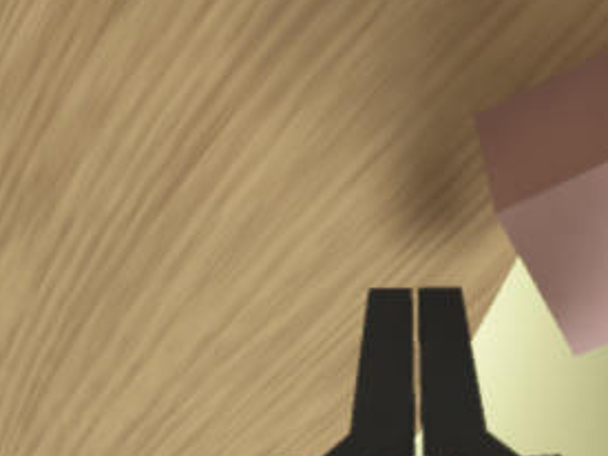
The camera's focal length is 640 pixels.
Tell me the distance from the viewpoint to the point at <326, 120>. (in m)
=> I'd estimate 0.146 m.
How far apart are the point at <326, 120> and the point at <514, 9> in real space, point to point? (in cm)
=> Approximately 5.0 cm.
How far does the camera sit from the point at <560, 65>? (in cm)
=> Around 12.9 cm.
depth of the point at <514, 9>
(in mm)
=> 124 mm from the camera.
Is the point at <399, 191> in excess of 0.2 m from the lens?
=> No
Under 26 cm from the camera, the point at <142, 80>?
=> Yes
